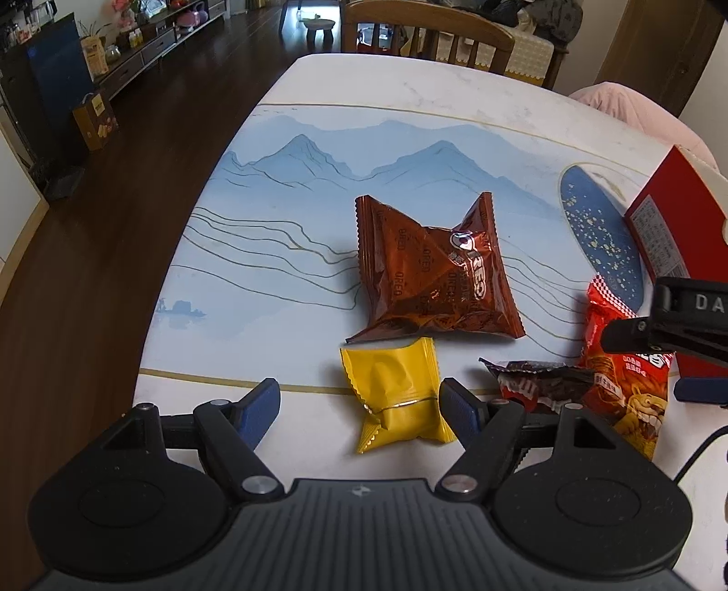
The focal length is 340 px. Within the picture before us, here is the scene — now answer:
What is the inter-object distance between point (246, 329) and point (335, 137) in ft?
0.635

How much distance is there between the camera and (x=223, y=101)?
1.658 metres

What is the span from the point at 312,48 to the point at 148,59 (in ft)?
4.353

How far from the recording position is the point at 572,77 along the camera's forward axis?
1456mm

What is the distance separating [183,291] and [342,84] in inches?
11.81

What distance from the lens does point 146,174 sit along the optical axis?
4.280 feet

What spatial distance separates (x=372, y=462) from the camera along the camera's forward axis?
0.157m

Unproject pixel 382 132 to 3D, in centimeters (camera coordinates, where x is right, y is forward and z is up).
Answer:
(1.9, 29.0, 15.8)

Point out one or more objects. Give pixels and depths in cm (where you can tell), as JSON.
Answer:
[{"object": "table", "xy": [409, 100], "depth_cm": 33.1}, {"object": "small dark brown packet", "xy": [541, 387], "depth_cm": 14.8}, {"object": "brown Oreo bag", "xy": [432, 272], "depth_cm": 15.9}, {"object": "yellow snack packet", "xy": [396, 395], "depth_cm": 15.1}, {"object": "wooden chair", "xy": [427, 32]}, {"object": "dark wood floor", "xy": [113, 227], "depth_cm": 114.0}]

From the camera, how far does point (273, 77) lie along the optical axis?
185.6cm

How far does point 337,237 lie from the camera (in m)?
0.223

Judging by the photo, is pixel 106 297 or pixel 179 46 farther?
pixel 179 46

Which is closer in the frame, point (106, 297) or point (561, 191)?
point (561, 191)

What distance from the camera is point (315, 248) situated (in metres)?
0.217

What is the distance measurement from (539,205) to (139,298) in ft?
3.903

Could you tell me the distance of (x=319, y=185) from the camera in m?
0.247

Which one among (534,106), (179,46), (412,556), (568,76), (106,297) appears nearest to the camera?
(412,556)

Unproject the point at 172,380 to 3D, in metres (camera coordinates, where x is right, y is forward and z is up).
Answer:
(-0.106, 0.166, -0.044)
